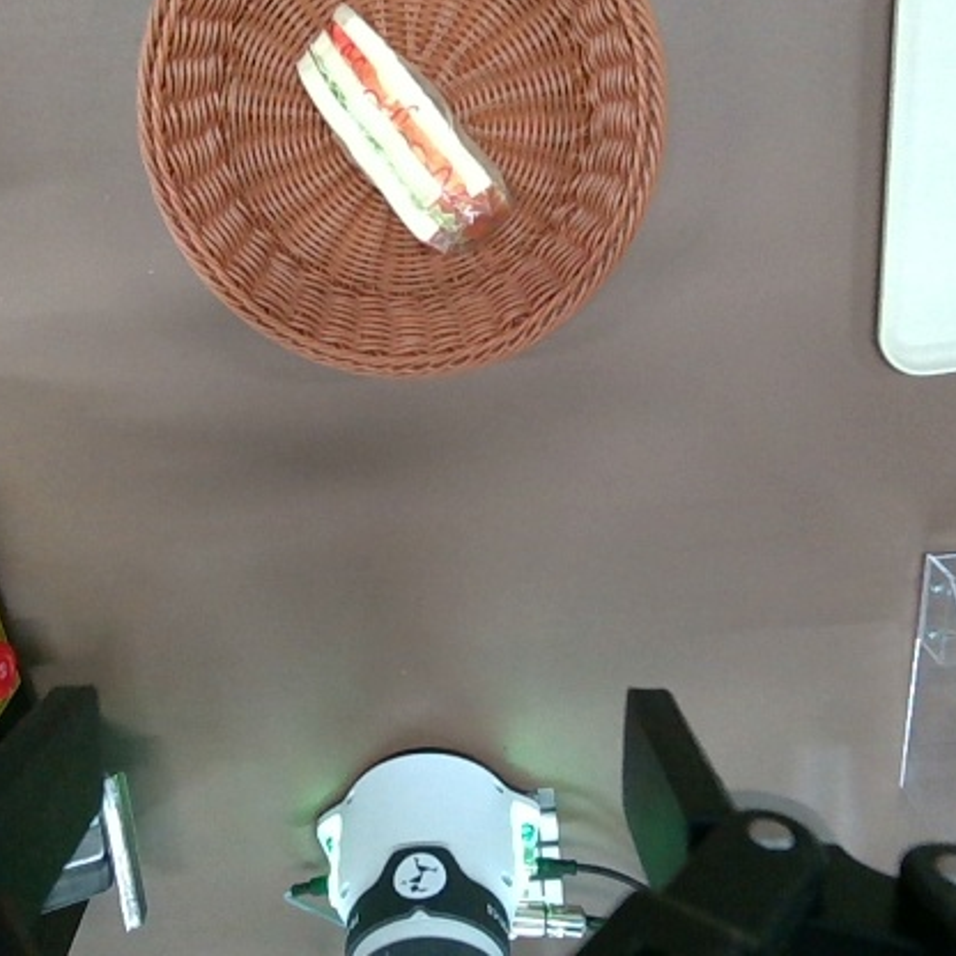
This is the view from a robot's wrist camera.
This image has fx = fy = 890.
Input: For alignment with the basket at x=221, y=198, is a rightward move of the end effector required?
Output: no
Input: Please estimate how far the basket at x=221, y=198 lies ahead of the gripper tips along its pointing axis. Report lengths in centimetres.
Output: 40.1 centimetres
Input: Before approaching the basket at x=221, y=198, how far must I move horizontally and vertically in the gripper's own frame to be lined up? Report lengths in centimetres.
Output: left 11.5 centimetres / up 12.0 centimetres
